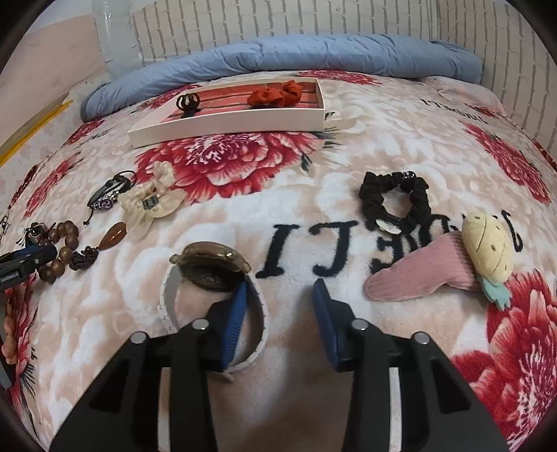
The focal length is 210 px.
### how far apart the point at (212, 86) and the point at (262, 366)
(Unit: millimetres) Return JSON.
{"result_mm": 551}

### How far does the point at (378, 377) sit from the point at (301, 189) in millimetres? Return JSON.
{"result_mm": 166}

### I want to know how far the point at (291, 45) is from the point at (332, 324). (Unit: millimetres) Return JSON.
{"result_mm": 899}

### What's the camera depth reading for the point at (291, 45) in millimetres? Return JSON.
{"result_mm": 595}

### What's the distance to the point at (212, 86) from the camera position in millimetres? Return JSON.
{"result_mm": 420}

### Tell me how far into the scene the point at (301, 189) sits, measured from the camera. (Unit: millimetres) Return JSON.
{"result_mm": 193}

